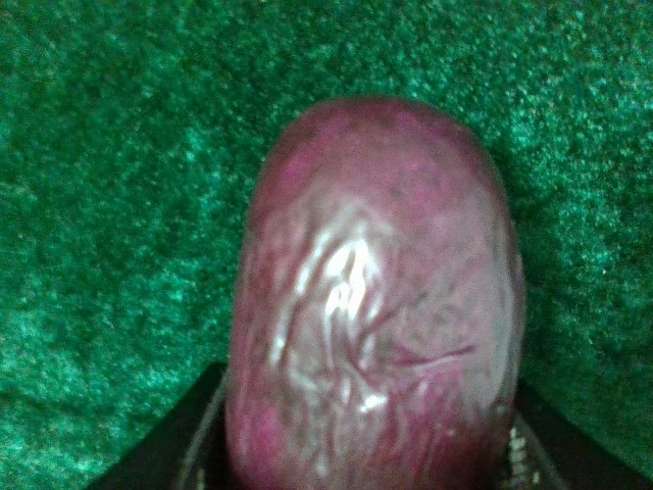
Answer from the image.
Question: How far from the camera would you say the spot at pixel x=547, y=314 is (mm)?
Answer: It's about 137 mm away.

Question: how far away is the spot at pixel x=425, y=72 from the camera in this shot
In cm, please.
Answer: That's 12.2 cm.

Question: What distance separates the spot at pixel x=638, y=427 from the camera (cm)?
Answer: The depth is 8.8 cm.

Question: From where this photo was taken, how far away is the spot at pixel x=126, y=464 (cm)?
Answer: Close to 9.0 cm.

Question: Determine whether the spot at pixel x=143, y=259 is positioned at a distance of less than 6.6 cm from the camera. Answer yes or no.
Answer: no

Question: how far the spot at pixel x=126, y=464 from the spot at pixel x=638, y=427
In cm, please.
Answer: 7.3 cm

